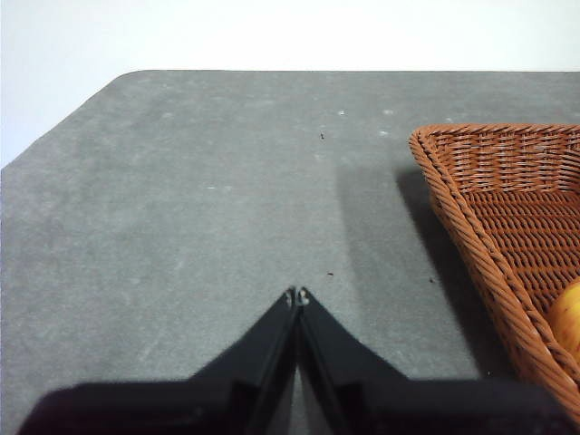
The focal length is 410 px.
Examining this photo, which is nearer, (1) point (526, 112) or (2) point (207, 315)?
(2) point (207, 315)

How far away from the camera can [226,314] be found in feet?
0.90

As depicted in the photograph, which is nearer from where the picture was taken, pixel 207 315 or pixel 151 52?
pixel 207 315

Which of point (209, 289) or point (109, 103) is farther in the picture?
point (109, 103)

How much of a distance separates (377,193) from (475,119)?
0.25 meters

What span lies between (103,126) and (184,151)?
5.44 inches

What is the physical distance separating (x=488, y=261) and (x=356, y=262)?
11.1 centimetres

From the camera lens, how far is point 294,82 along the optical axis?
0.68 metres

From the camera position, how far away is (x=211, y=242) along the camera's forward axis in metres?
0.34

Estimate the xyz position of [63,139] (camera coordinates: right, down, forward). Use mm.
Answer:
(-279, -95, 495)

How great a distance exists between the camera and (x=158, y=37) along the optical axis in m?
0.70

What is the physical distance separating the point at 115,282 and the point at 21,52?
61.2 cm

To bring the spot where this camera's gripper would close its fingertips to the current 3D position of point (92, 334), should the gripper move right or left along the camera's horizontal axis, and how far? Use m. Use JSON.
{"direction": "left", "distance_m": 0.128}

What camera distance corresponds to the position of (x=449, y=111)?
0.57 meters

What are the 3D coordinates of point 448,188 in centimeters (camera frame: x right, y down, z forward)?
(10.5, -2.1, 28.5)

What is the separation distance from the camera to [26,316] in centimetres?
27.2

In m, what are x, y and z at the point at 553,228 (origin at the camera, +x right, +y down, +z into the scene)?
(0.207, 0.009, 0.334)

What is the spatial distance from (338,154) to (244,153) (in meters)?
0.11

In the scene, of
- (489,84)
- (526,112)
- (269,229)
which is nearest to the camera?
(269,229)

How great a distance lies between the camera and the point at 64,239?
1.108 feet

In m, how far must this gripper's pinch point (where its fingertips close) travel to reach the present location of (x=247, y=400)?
0.07

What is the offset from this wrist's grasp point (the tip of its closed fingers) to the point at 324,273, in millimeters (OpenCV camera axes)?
(21, 14, 175)

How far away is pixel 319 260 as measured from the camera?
0.32 m

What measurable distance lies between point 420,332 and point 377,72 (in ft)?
1.86

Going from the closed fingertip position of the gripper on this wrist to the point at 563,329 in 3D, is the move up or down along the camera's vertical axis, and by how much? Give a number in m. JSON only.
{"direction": "down", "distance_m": 0.029}

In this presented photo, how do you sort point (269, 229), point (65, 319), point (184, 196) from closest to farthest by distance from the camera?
point (65, 319)
point (269, 229)
point (184, 196)

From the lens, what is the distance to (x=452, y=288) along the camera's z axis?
29.6 centimetres
